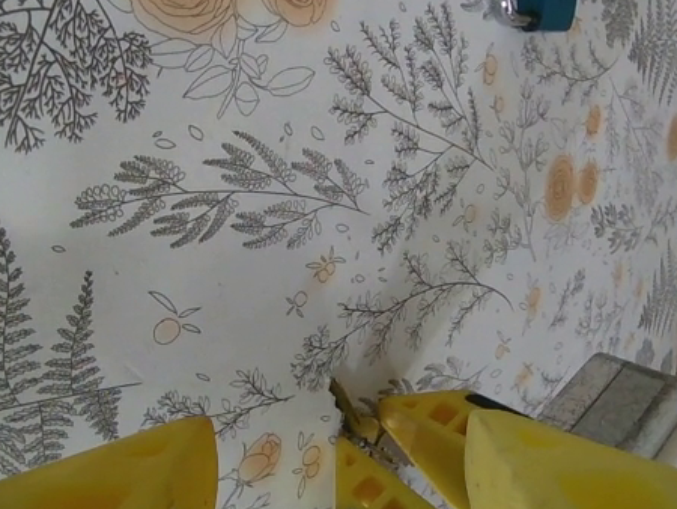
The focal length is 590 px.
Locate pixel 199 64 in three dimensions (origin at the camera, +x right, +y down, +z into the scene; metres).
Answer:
(-0.039, -0.054, 0.163)

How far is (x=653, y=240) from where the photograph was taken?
1.605ft

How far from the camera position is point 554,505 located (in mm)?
65

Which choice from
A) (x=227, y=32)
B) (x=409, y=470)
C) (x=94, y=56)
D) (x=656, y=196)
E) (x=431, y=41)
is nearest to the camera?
(x=94, y=56)

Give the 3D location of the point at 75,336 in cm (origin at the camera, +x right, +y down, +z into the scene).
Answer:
(-6.8, 2.1, 15.2)

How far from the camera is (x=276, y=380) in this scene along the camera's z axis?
0.207 meters

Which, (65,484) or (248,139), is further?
(248,139)

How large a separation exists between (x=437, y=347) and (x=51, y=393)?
174mm

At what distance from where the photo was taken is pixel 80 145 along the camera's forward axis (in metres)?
0.144

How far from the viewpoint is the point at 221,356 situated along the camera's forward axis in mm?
188

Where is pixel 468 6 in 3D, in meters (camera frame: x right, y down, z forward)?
(0.056, -0.107, 0.249)

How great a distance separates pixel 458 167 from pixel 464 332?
3.27 inches

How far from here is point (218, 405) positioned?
191 mm

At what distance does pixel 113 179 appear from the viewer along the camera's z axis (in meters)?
0.152

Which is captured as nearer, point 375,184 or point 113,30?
point 113,30

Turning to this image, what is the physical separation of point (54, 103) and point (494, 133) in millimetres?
204

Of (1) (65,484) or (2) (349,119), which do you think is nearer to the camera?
(1) (65,484)

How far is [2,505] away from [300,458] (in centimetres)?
16.5

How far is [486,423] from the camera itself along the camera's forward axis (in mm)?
87

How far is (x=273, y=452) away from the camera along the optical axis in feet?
0.696

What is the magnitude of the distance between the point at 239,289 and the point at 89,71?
7.9 centimetres

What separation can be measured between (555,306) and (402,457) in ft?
0.533

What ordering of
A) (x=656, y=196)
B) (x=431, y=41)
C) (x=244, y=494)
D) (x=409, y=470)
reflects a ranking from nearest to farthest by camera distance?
1. (x=244, y=494)
2. (x=431, y=41)
3. (x=409, y=470)
4. (x=656, y=196)
